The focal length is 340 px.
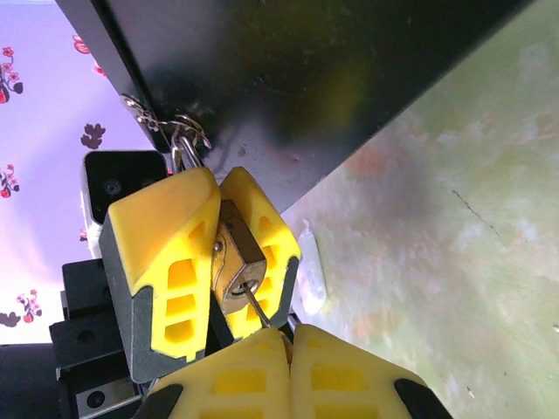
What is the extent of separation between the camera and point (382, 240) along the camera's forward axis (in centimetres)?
27.5

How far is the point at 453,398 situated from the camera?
197mm

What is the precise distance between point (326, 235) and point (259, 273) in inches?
13.16

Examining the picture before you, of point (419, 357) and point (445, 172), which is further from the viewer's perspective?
point (419, 357)

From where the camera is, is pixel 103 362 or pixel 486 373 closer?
pixel 103 362

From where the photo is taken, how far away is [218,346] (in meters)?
0.142

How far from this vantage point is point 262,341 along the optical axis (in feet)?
0.264

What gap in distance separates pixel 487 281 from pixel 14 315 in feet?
2.856

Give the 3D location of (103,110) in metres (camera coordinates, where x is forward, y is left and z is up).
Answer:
(0.730, 0.386, 0.216)

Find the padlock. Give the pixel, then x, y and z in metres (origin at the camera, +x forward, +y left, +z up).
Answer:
(234,266), at (0.098, 0.014, -0.016)

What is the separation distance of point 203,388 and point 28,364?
169mm

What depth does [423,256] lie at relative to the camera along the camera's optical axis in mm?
218

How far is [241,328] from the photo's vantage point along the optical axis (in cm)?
12.6

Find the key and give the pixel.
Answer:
(258,312)

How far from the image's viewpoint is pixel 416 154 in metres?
0.217

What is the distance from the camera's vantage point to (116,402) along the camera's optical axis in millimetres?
126

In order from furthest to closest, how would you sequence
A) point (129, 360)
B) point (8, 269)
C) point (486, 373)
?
point (8, 269)
point (486, 373)
point (129, 360)

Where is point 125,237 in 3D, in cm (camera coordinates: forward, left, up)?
(10.3, 4.8, -0.8)

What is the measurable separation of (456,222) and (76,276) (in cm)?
18.8
